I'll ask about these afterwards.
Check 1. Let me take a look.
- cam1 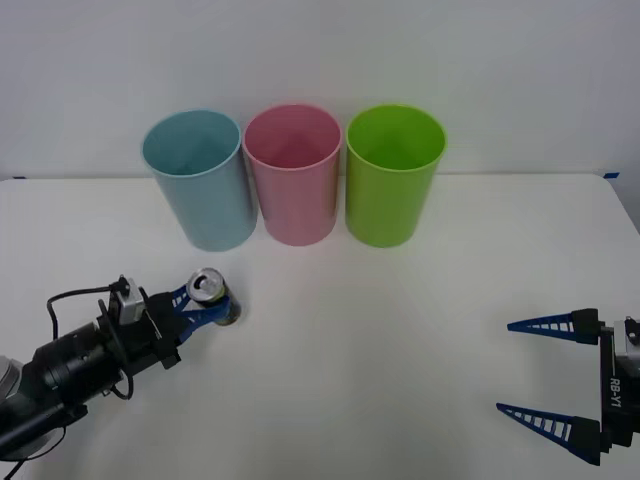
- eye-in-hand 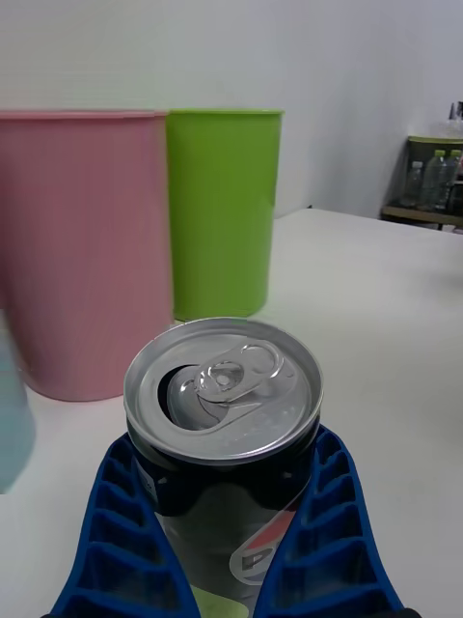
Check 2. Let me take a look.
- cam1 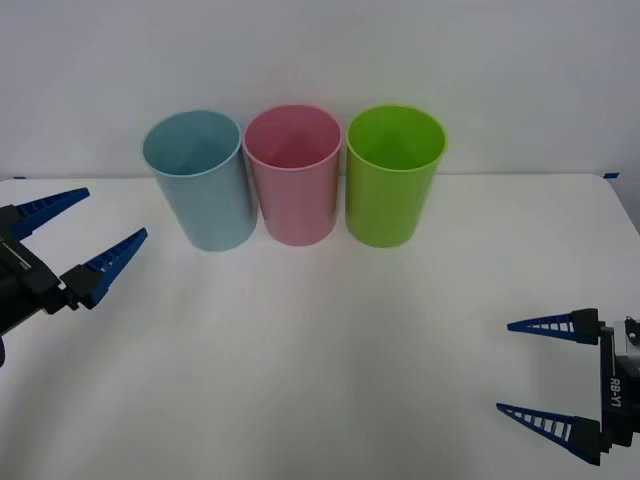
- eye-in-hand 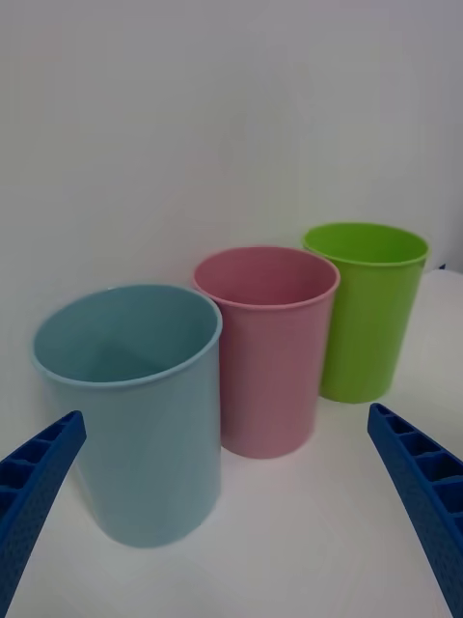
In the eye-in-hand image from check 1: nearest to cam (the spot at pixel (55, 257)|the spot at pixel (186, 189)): the spot at pixel (55, 257)
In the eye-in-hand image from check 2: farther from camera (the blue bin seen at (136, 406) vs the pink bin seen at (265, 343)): the pink bin
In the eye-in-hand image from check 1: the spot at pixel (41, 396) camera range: 0.33 meters
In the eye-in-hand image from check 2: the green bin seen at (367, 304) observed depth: 0.47 meters
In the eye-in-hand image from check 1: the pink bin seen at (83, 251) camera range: 0.26 meters
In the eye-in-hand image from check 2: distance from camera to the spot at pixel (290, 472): 0.45 meters
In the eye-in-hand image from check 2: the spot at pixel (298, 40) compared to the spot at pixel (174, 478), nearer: the spot at pixel (174, 478)
